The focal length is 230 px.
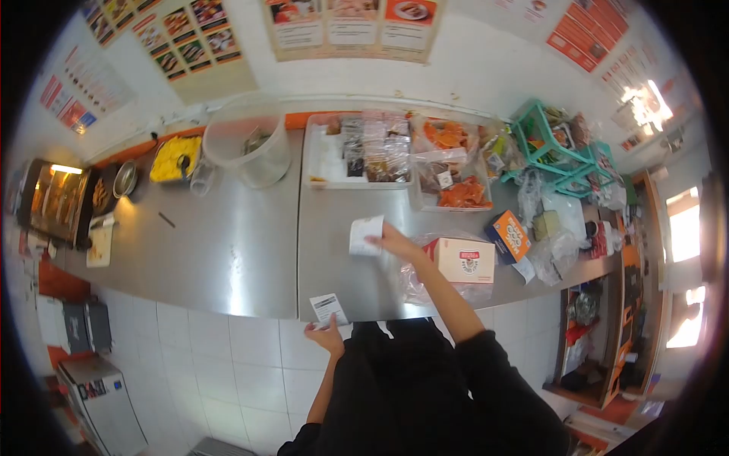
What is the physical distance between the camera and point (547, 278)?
27.02 inches

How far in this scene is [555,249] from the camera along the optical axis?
0.709 metres

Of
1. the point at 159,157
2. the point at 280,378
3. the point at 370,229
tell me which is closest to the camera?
the point at 370,229

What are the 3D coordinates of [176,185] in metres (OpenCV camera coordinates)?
(-1.127, -0.272, 1.088)

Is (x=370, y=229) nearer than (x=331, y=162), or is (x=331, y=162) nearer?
(x=370, y=229)

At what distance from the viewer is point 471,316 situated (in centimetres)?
39.6

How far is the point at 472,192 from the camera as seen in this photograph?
2.455 feet

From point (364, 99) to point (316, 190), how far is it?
1.151ft

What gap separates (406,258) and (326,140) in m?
0.533

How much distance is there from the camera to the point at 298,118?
0.764 metres

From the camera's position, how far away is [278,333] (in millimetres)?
1395

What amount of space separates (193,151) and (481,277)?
1.071m

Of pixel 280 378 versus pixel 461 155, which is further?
pixel 280 378

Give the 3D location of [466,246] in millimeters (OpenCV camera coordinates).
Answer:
(272, 42, 557)

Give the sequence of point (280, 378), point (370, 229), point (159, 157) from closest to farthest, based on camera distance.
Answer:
point (370, 229)
point (159, 157)
point (280, 378)

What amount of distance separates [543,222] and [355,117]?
0.840 m

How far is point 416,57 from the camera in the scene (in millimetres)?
507

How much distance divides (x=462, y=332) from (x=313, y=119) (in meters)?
0.812

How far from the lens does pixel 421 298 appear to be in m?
0.629

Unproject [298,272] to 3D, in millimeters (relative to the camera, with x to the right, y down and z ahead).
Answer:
(-195, 137, 715)

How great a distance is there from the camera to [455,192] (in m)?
0.763

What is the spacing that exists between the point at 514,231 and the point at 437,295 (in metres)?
0.493
